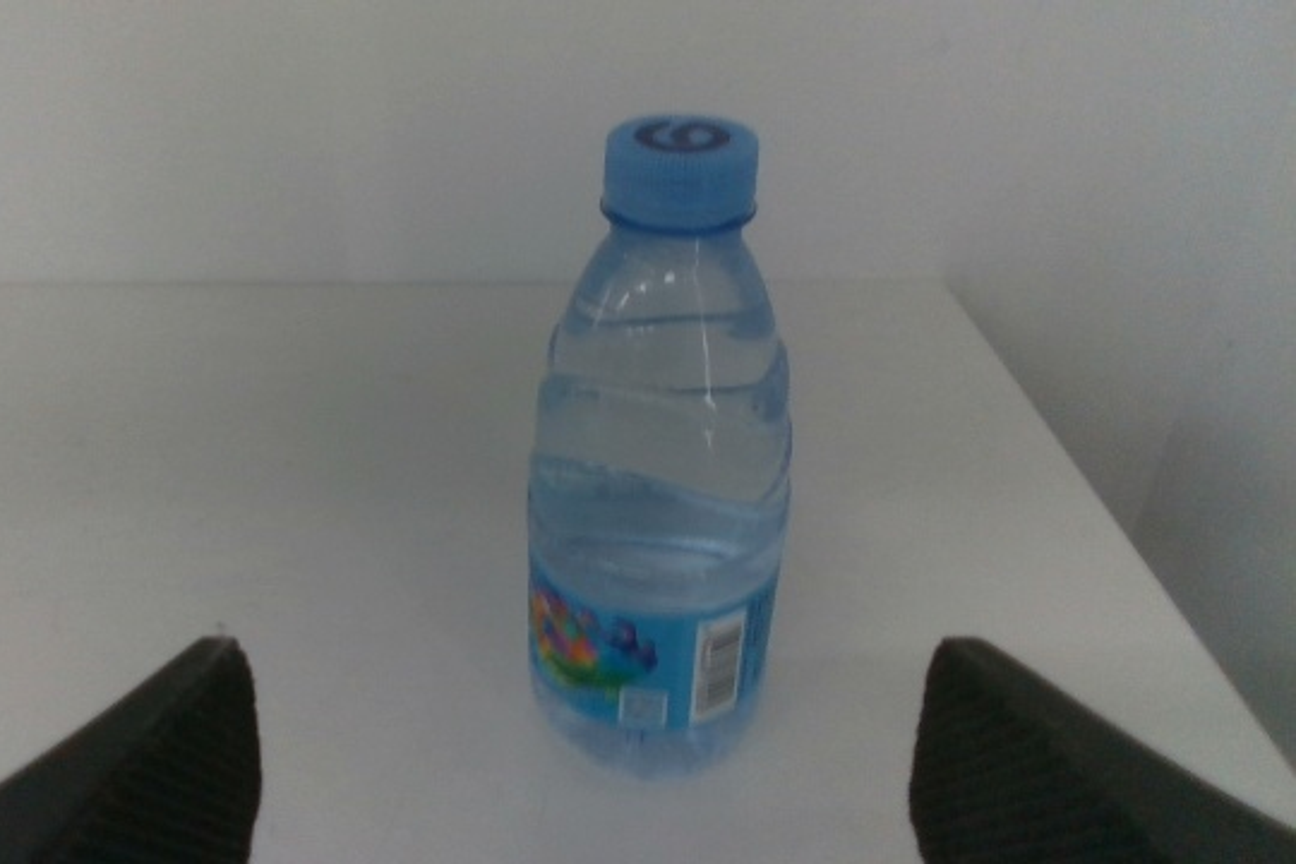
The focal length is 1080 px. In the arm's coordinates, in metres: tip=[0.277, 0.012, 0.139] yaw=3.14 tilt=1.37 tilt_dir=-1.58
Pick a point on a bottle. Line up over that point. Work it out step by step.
Bottle: pixel (661, 457)
Spot straight below the gripper: below the picture
Offset right in the picture ≈ 0.025 m
Offset up in the picture ≈ 0.124 m
Picture right, in the arm's axes = (cos(yaw), sin(yaw)) = (cos(3.14), sin(3.14)) = (-1.000, 0.002)
Picture up, in the arm's axes = (-sin(yaw), cos(yaw)) = (-0.002, -1.000)
Move = offset right · picture right + offset up · picture up = 0.025 · (-1.000, 0.002) + 0.124 · (-0.002, -1.000) = (-0.025, -0.124) m
New position = tip + move = (0.277, 0.012) + (-0.025, -0.124) = (0.252, -0.112) m
Length of the move = √((-0.025)² + (-0.124)²) = 0.126 m
Lined up already (within 0.02 m)? 0.126 ≥ 0.02, so no
